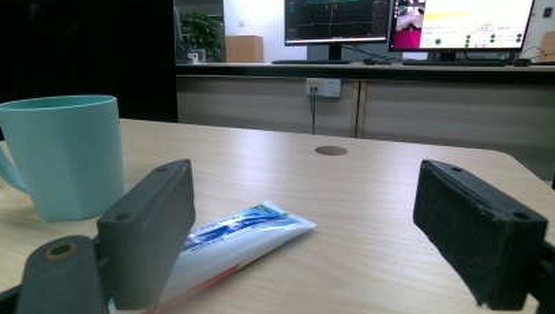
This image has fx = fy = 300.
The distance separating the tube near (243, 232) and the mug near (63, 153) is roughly 159 millimetres.
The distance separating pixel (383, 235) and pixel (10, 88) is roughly 1290 millimetres.
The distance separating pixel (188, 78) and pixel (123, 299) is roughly 1739 millimetres.
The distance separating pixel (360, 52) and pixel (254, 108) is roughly 727 millimetres.
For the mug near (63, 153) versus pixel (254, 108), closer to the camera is the mug near (63, 153).
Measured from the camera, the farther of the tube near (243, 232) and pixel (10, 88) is pixel (10, 88).
